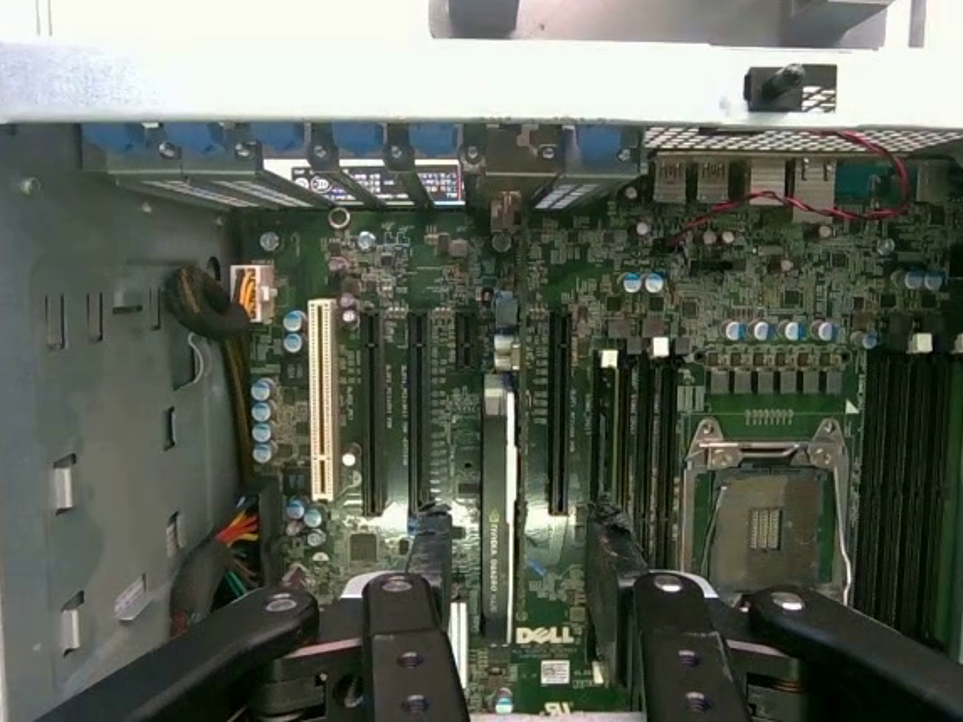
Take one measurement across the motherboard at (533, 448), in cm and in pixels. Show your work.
Actual size ≈ 26.8 cm
Edges: (277, 479), (869, 408)
Apparent size = sqrt((869 - 277)^2 + (479 - 408)^2) = 596 px
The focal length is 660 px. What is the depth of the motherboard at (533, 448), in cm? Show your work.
Distance from the camera = focal length * actual size / apparent size = 660 * 26.8 / 596 = 29.7 cm
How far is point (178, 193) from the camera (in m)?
0.218
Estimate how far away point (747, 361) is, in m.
0.294
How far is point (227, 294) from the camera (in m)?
0.275
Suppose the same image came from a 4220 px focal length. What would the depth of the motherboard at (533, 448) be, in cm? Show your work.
Distance from the camera = focal length * actual size / apparent size = 4220 * 26.8 / 596 = 189.8 cm
